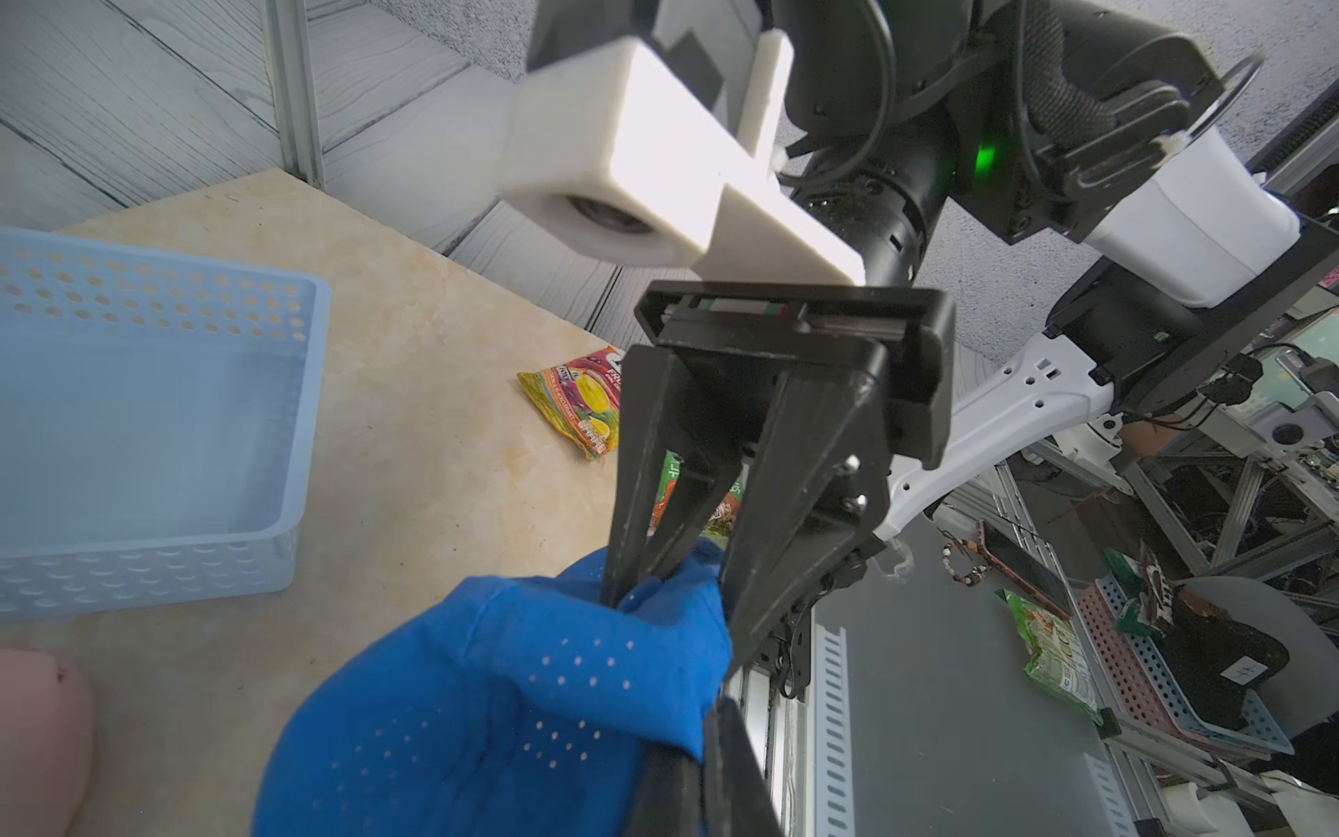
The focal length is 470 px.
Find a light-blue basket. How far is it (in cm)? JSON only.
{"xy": [164, 353], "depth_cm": 38.5}
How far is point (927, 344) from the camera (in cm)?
11.8
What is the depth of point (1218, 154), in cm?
24.5
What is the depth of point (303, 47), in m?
0.55
